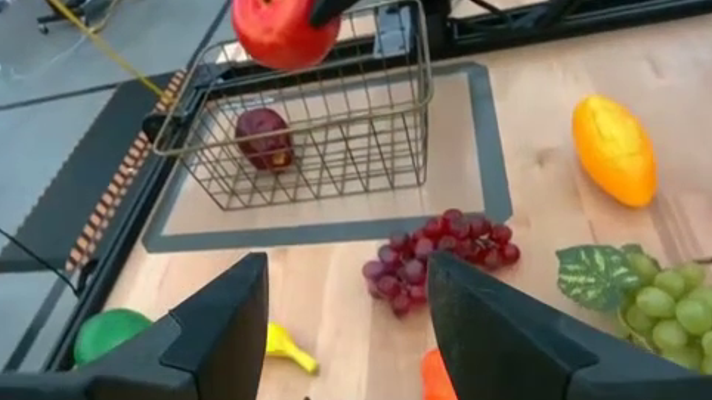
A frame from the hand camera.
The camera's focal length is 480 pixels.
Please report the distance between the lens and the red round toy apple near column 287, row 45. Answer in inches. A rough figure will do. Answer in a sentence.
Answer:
The z-distance from the camera to the red round toy apple near column 287, row 45 is 13 in.
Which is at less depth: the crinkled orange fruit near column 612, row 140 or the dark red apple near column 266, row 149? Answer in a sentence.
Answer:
Looking at the crinkled orange fruit near column 612, row 140 and the dark red apple near column 266, row 149, the camera sits closer to the crinkled orange fruit.
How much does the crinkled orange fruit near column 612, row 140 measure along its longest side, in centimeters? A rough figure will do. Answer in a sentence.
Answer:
In the real world, the longest dimension of the crinkled orange fruit near column 612, row 140 is about 11 cm.
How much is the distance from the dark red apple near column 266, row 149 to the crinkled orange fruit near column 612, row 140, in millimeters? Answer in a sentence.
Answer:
Measured in 3D, the distance from the dark red apple near column 266, row 149 to the crinkled orange fruit near column 612, row 140 is 346 mm.
